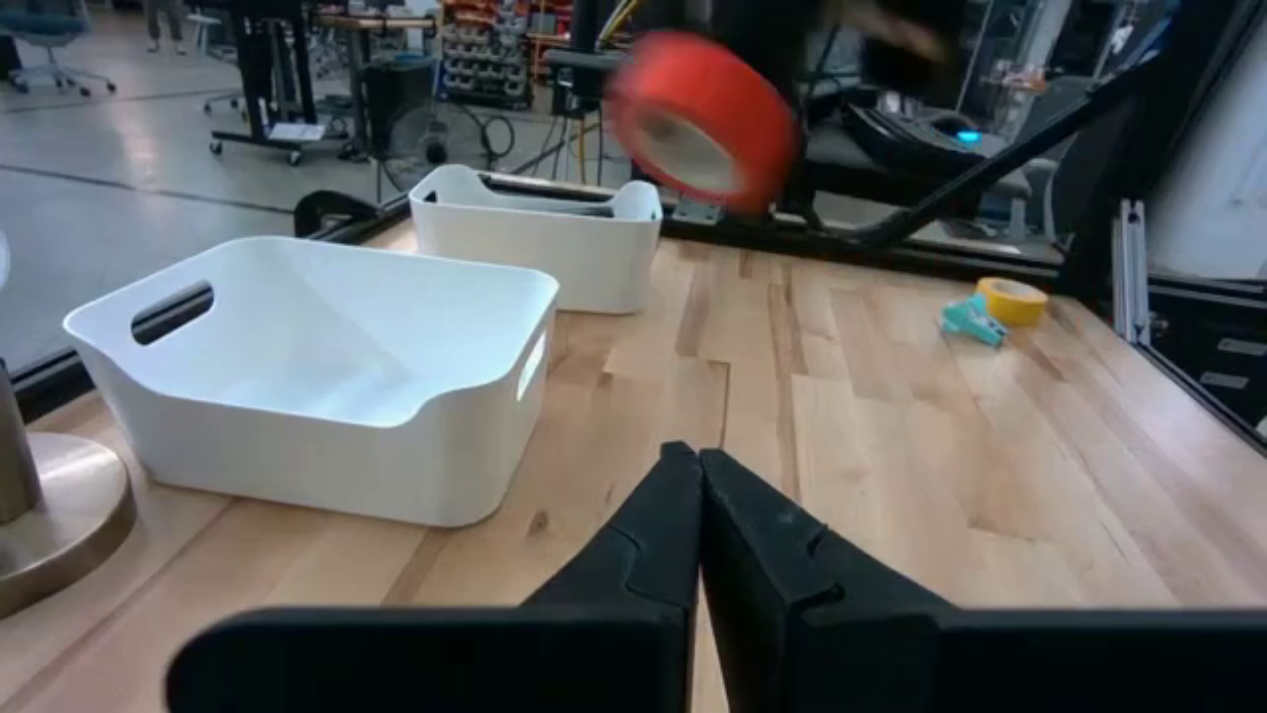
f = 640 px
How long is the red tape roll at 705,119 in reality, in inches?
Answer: Approximately 2.6 inches
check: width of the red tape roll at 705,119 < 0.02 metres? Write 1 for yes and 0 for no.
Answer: 0
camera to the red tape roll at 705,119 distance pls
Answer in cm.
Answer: Approximately 20.2 centimetres
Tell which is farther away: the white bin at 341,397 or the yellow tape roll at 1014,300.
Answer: The yellow tape roll
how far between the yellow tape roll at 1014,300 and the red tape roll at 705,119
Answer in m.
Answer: Approximately 0.491 metres
